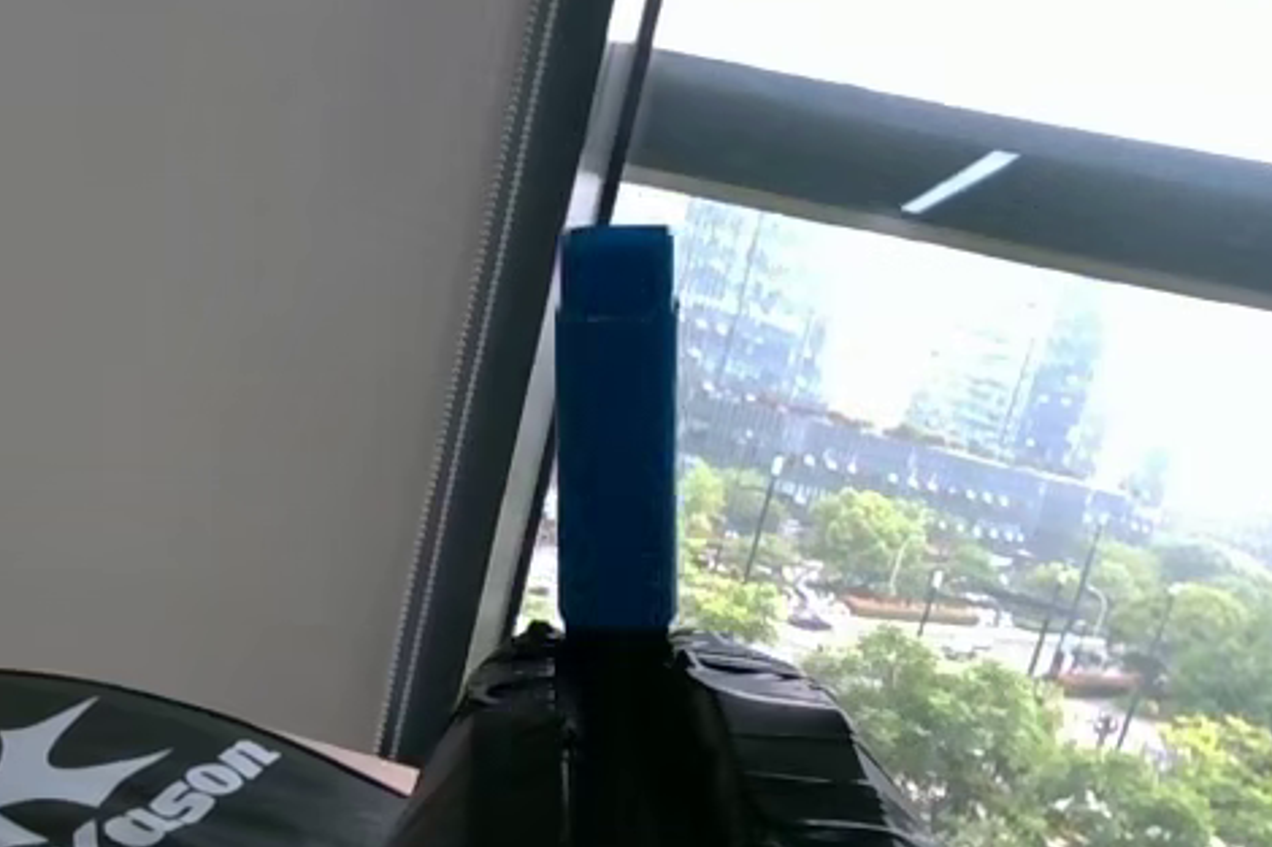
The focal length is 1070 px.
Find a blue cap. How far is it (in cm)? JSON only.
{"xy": [618, 431], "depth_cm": 9.1}
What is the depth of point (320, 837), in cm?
37.0
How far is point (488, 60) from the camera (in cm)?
72.2
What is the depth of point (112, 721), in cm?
42.1
